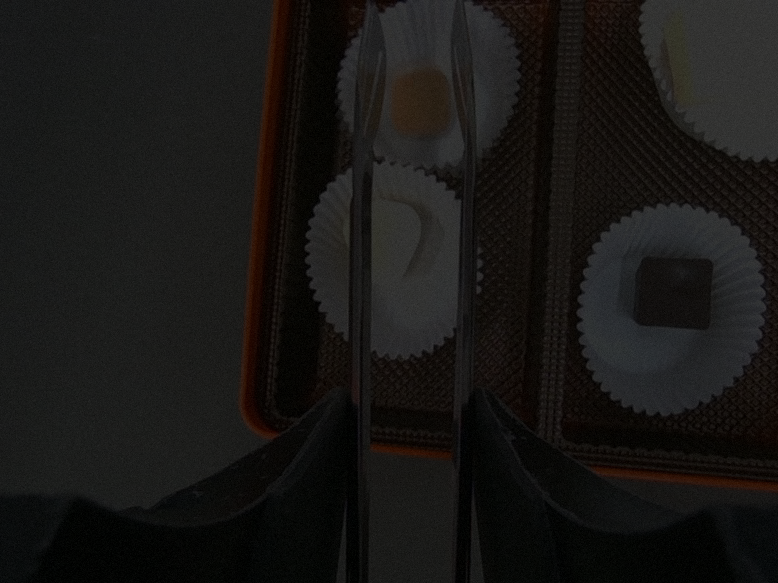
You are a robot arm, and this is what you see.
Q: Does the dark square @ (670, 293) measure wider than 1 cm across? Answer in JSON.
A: {"result": true}
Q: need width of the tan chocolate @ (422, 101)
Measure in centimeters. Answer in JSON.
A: {"result_cm": 2.5}
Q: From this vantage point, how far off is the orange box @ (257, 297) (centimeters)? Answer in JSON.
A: {"result_cm": 18.7}
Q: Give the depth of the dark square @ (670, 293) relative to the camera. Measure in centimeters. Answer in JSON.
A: {"result_cm": 19.8}
